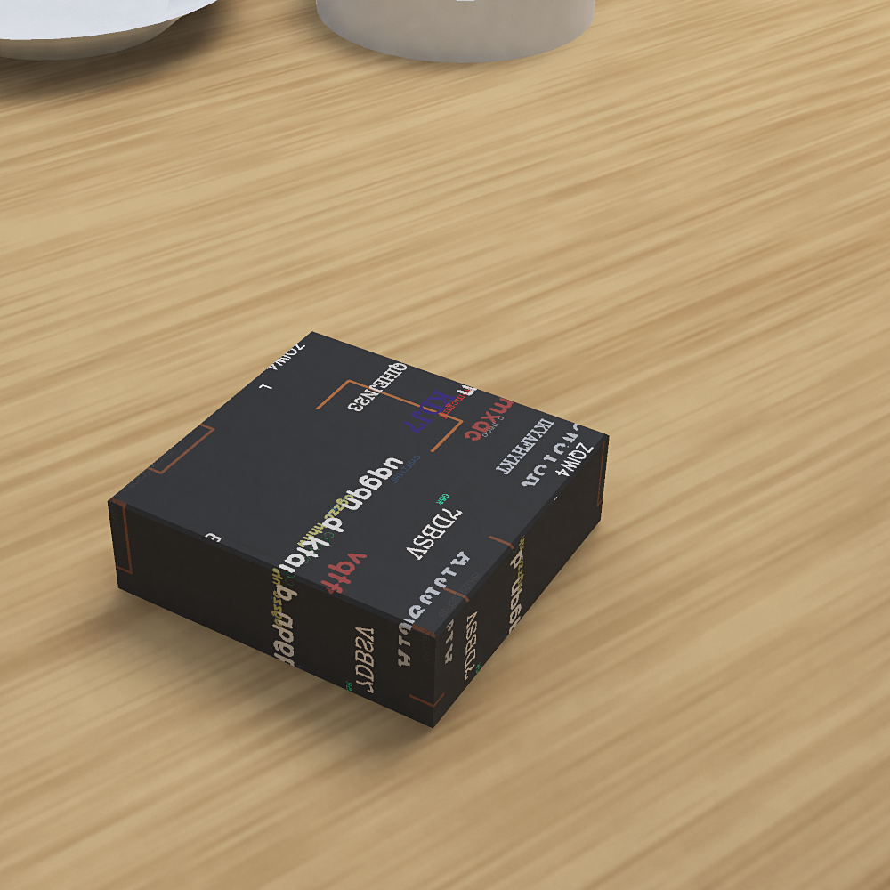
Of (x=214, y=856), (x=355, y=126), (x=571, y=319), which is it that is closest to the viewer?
(x=214, y=856)

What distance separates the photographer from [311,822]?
32.5cm

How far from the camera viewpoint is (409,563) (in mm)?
346

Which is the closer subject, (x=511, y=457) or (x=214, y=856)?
(x=214, y=856)

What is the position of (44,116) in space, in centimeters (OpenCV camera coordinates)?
(-13.7, -11.2, 56.8)

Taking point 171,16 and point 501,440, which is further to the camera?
point 171,16

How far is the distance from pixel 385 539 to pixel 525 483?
0.036 metres

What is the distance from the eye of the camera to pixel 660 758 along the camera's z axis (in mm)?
340

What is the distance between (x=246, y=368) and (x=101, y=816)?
0.156m

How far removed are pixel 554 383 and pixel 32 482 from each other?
0.139 m

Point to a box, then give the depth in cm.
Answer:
(362, 521), 35.7 cm

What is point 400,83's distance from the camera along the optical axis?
0.596 meters

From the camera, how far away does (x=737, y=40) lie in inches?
24.96

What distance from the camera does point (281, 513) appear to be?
1.175ft

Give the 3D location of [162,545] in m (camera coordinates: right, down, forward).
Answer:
(-0.061, 0.022, 0.359)

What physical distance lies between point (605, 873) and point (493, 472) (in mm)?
96

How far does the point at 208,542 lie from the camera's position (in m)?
0.351

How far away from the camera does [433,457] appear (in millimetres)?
376
